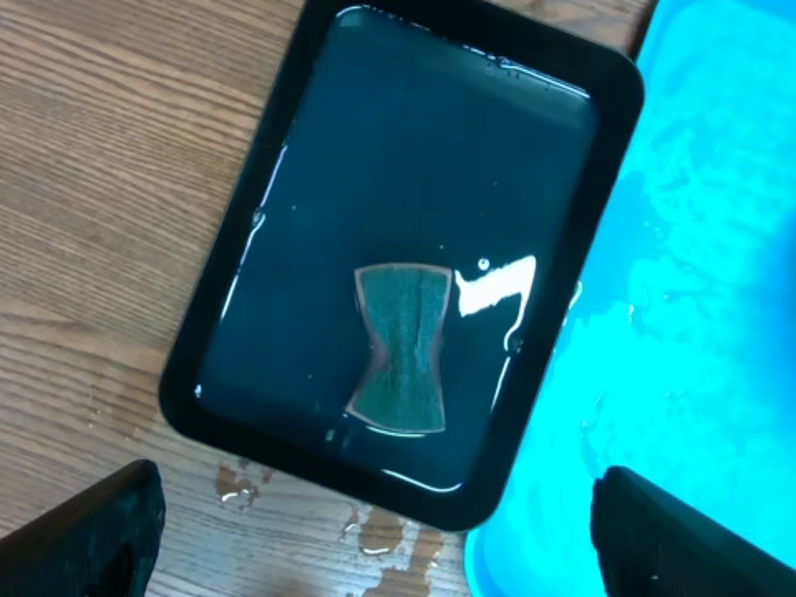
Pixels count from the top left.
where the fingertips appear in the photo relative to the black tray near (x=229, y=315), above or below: Below.
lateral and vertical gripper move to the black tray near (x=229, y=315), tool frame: Left by 8.7 cm, down by 7.3 cm.
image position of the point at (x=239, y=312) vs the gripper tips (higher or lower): Higher.
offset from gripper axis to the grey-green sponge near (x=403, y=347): Right by 1.3 cm, down by 8.0 cm.
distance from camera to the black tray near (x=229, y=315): 31.1 cm.
